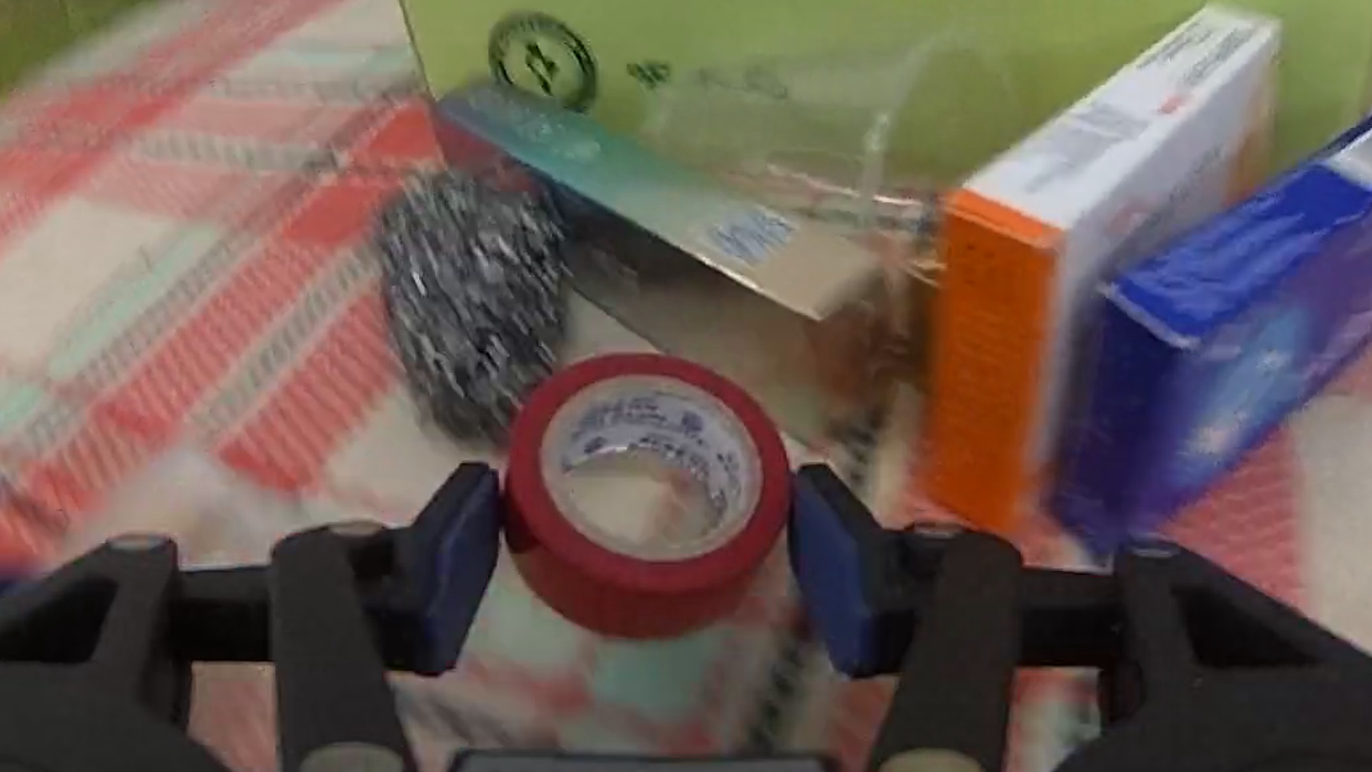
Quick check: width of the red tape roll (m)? ~0.04 m
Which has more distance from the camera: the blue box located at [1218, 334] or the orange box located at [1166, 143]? The orange box
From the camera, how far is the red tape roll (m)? ~0.14 m
